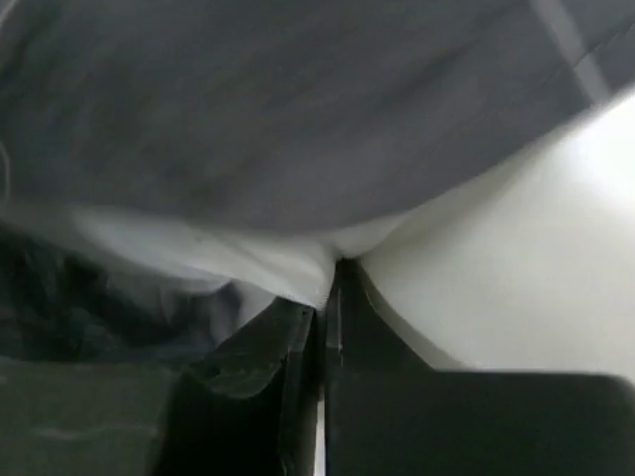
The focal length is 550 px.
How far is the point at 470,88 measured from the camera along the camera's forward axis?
0.675ft

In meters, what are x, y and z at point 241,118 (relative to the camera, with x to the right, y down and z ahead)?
(-0.031, -0.049, 0.224)

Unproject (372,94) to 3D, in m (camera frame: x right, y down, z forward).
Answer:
(0.022, -0.056, 0.211)

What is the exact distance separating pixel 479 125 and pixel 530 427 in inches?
7.53

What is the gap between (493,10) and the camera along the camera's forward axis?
0.653 feet

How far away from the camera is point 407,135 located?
21.2 cm

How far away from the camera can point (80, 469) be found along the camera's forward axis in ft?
0.103

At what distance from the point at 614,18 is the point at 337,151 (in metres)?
0.115

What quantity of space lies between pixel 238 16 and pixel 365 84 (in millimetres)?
59

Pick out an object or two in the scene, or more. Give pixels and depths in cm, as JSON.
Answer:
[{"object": "pillowcase", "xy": [311, 37], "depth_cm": 21.5}]

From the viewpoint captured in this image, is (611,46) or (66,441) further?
(611,46)

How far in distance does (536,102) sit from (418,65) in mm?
47

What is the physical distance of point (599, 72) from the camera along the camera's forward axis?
0.638ft

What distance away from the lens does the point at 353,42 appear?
21.0 centimetres

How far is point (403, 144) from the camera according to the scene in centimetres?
21.2

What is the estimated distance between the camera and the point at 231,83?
223 millimetres
